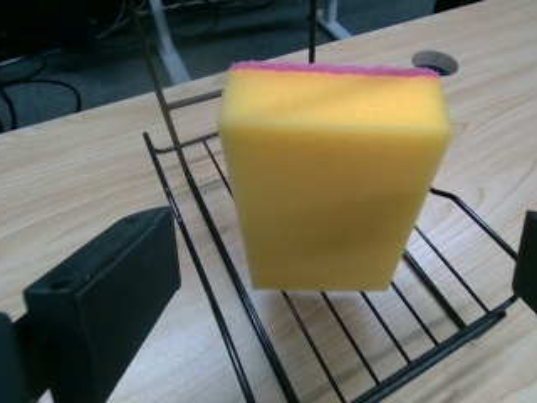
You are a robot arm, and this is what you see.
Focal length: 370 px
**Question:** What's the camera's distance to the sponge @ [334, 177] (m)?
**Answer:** 0.118 meters

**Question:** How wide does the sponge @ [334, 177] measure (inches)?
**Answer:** 2.6 inches

